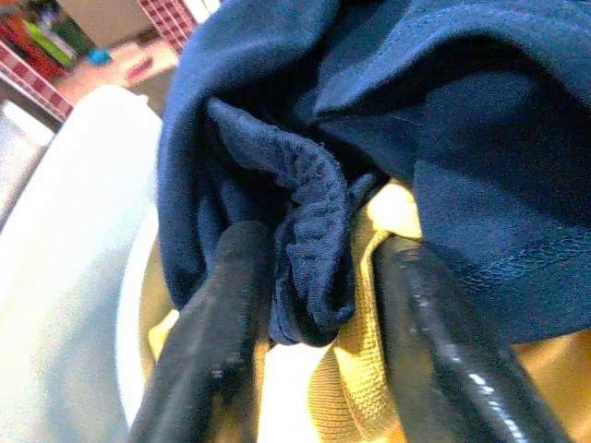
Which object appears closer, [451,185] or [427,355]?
[427,355]

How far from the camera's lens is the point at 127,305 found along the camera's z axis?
0.860 ft

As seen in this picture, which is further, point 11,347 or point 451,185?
point 11,347

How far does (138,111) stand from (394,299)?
37.3cm

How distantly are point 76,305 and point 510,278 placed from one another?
11.32 inches

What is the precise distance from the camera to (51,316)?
0.25 m

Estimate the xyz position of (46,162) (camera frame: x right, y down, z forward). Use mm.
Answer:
(-193, -46, 279)

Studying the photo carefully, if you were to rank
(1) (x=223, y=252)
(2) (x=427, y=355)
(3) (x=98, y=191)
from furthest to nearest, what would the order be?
(3) (x=98, y=191) → (1) (x=223, y=252) → (2) (x=427, y=355)

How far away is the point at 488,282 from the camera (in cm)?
8.5

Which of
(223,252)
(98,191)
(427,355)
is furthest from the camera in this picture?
(98,191)

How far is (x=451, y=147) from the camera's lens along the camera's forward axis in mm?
89

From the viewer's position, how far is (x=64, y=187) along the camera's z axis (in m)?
0.28

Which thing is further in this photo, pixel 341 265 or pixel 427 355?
pixel 341 265

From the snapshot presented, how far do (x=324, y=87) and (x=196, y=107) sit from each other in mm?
40

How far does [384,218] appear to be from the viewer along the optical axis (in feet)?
0.32

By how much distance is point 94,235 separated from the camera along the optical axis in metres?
0.30

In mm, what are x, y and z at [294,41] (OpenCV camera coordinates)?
(-1, -58, 118)

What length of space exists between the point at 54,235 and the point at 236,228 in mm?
237

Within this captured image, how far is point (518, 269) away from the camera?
0.272 ft

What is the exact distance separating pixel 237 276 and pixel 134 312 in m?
0.22

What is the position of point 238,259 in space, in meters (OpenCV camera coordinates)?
(-0.013, 0.008, 0.079)

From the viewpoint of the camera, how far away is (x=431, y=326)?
6.1 centimetres

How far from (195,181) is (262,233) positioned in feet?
0.12
